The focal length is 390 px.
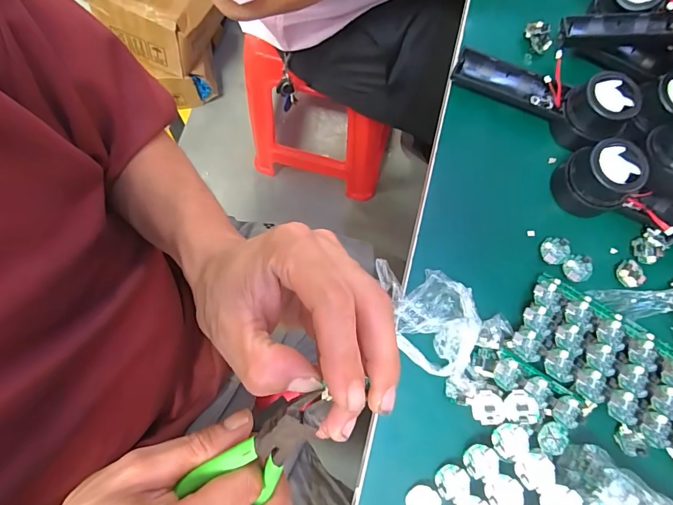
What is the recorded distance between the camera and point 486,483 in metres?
0.287

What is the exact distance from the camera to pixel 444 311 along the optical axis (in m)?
0.328

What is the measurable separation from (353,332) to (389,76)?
524mm

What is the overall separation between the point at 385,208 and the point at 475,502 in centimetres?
90.9

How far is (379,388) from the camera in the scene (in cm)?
17.7

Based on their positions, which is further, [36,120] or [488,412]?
[488,412]

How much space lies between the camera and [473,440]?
30.2 cm

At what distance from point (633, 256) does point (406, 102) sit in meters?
0.398

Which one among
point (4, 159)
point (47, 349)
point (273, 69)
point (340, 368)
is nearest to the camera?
point (340, 368)

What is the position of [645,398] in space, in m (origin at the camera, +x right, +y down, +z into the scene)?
(0.238, 0.113, 0.297)

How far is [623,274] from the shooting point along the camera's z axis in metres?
0.338

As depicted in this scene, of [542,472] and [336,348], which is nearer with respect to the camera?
[336,348]

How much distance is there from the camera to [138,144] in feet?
1.020

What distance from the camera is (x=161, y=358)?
0.353 m

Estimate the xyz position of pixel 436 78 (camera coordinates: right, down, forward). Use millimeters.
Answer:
(145, -254, 562)

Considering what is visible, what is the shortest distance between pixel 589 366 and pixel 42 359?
1.238ft

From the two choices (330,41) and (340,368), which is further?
(330,41)

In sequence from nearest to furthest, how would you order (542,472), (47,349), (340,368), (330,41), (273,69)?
(340,368)
(47,349)
(542,472)
(330,41)
(273,69)

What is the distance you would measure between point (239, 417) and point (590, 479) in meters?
0.253

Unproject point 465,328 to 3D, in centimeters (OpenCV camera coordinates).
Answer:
(10.6, 6.2, 31.9)

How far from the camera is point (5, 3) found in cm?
18.7

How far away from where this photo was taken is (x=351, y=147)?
3.096 feet

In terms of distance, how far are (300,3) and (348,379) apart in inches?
16.94
